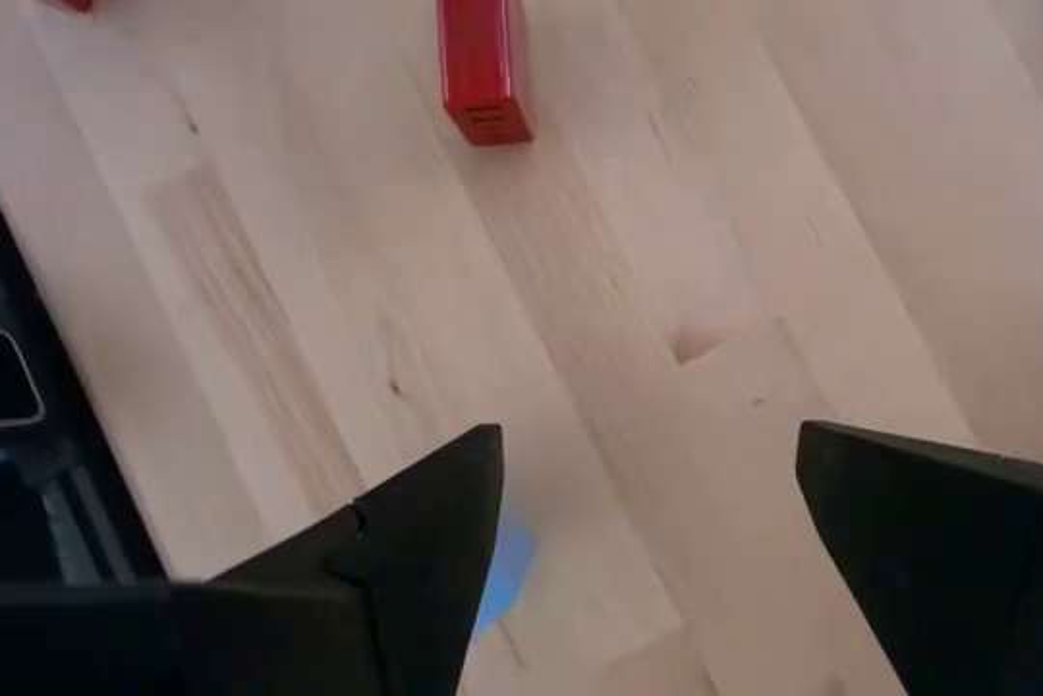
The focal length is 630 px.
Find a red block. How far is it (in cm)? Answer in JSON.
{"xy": [483, 68], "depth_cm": 22.6}
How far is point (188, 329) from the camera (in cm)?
27.2
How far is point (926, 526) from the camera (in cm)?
7.3
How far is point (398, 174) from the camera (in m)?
0.27
